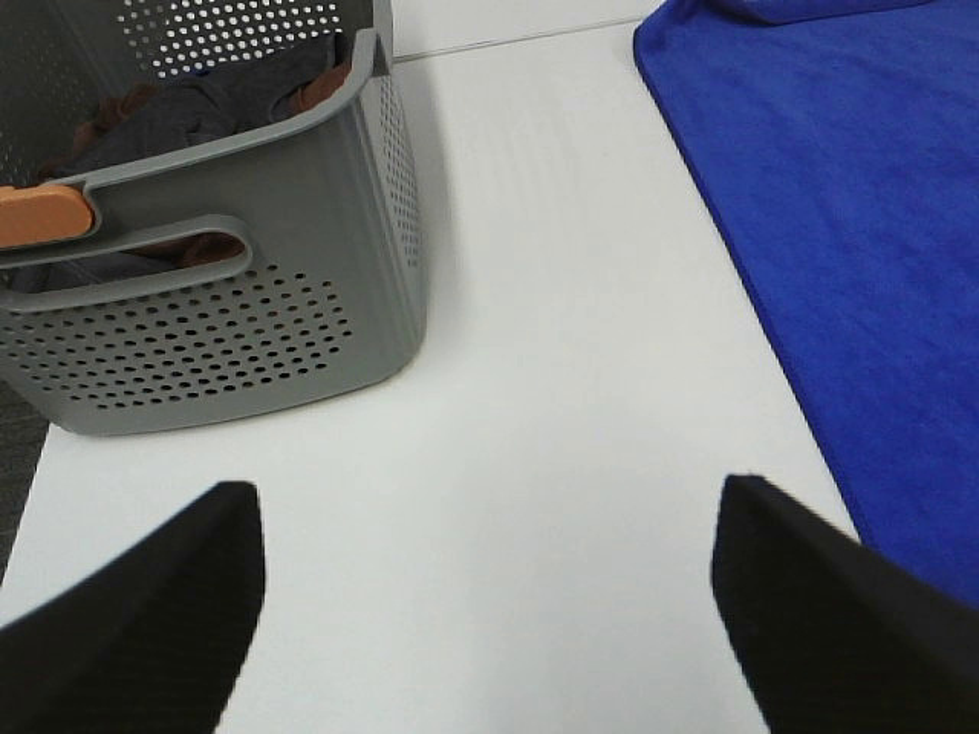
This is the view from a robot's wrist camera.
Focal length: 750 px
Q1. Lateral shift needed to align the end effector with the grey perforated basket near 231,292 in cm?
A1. 11.9 to the left

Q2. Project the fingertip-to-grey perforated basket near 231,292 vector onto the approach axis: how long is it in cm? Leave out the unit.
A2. 24.8

